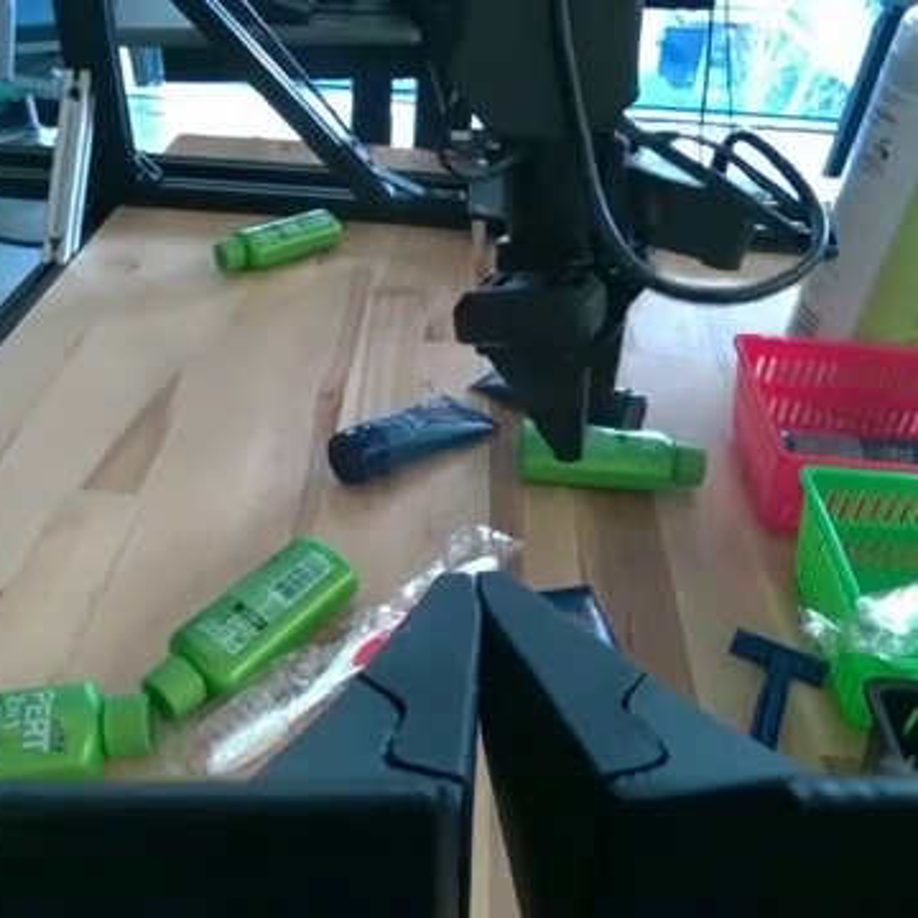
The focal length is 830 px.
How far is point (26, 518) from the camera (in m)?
0.406
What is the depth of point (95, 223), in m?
0.677
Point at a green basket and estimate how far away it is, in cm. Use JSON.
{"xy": [896, 526], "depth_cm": 38.5}
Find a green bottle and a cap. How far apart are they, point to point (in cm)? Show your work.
Green bottle: pixel (256, 623), depth: about 33.4 cm
Cap: pixel (177, 689), depth: about 31.2 cm
Gap in the image plane: about 3.3 cm
Depth gap = 33.4 - 31.2 = 2.2 cm
Straight-line distance = sqrt(gap in the image plane^2 + depth gap^2) = sqrt(3.3^2 + 2.2^2) = 4.0 cm
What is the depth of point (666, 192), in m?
0.353
